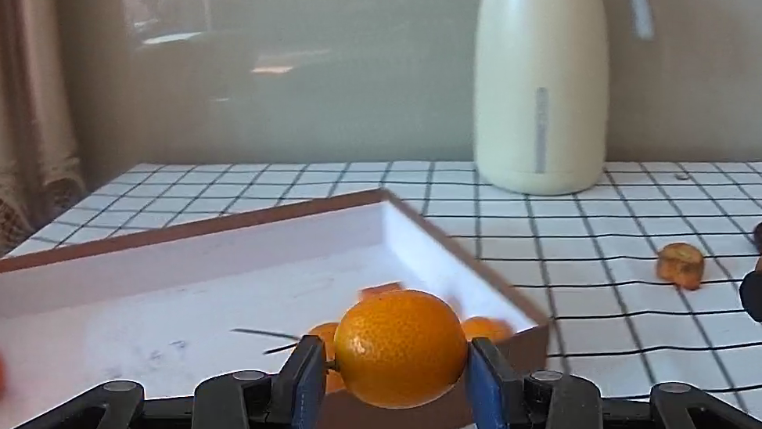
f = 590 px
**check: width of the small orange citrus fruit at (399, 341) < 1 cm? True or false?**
false

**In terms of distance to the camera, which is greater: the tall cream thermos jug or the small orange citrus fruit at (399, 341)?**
the tall cream thermos jug

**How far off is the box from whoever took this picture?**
approximately 37.4 cm

